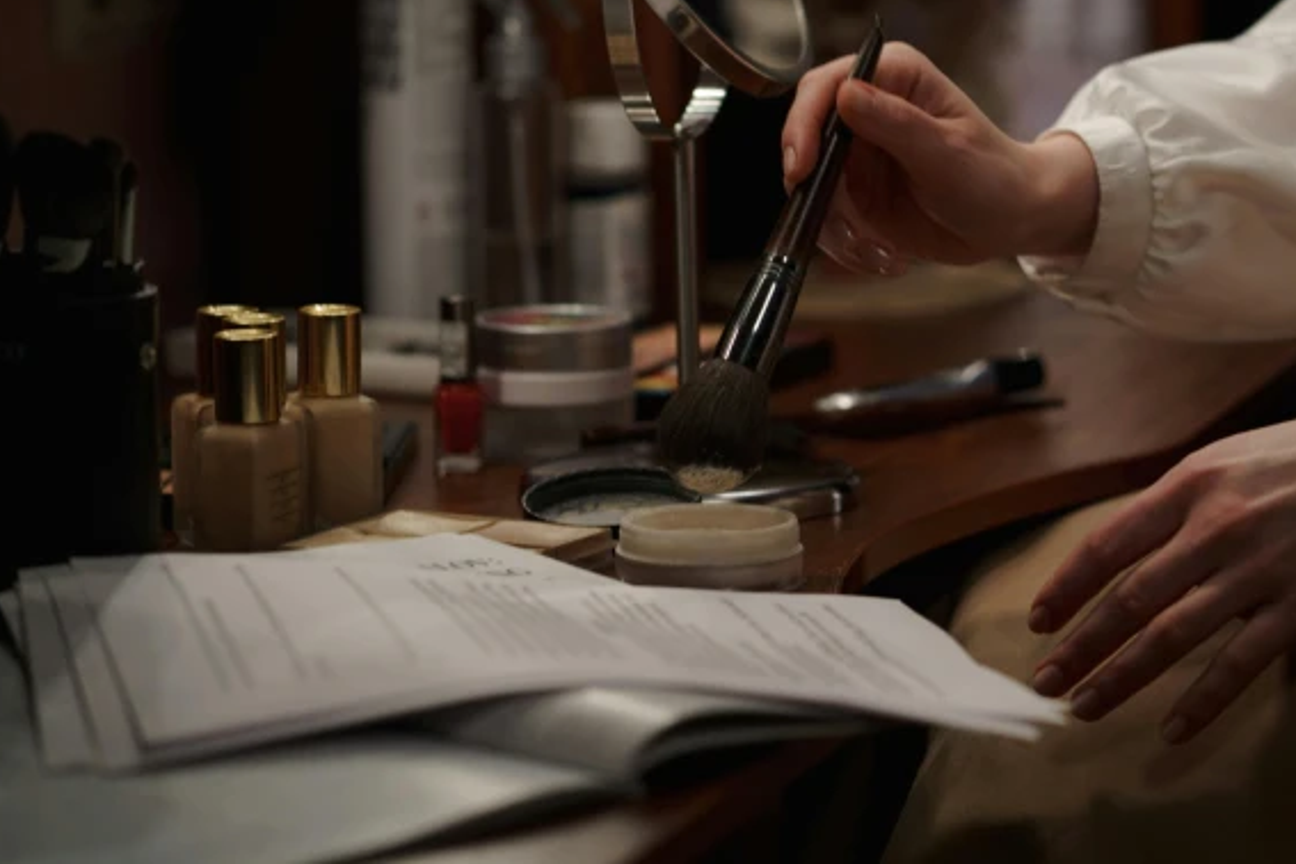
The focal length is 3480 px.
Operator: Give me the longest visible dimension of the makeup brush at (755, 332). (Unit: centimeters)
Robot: 20.1 centimeters
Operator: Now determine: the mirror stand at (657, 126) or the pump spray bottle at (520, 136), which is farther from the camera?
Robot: The pump spray bottle
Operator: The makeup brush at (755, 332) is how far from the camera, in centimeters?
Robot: 141.9 centimeters
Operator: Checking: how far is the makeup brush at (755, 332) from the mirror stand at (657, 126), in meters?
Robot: 0.141 meters
